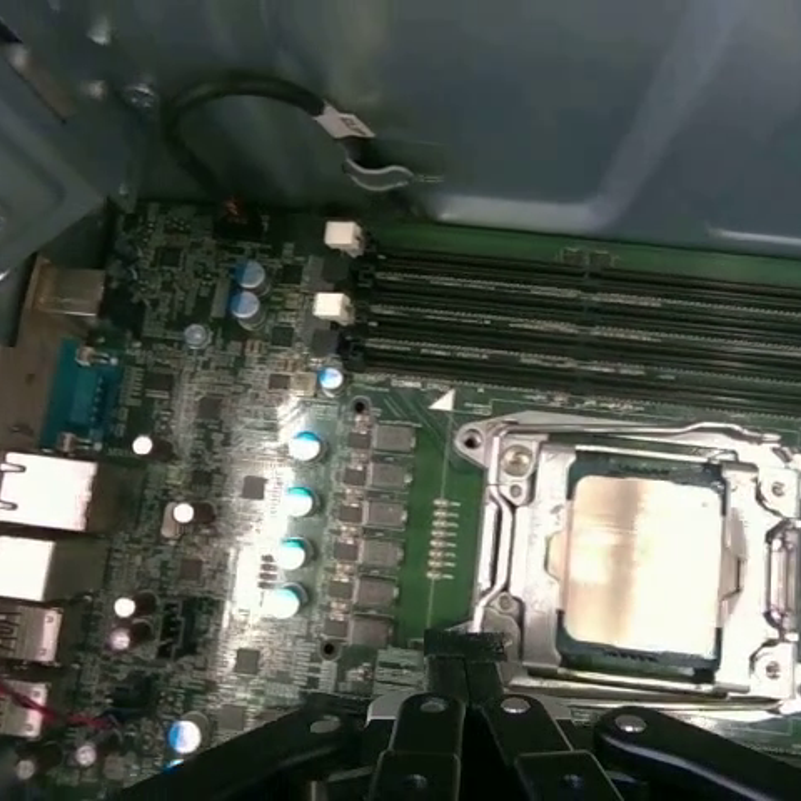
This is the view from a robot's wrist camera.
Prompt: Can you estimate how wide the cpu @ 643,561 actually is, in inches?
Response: ~1.7 in

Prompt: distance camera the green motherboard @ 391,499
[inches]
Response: ~7.1 in

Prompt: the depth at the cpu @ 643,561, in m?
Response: ~0.172 m

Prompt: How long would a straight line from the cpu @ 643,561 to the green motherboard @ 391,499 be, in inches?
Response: ~2.7 in

